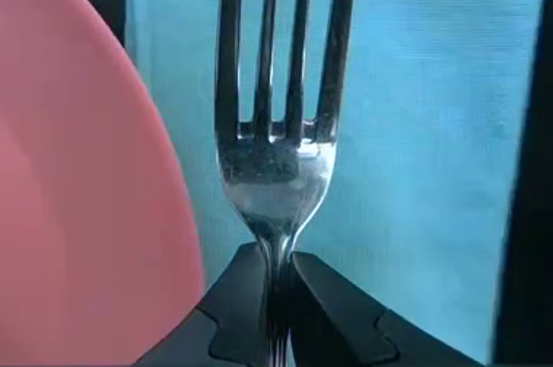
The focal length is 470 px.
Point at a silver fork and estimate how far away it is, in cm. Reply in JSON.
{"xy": [276, 153], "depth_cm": 10.5}
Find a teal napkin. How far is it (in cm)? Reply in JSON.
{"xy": [406, 230], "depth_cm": 14.6}
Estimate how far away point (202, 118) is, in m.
0.139
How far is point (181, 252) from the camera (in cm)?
13.6
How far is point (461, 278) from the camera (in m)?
0.148
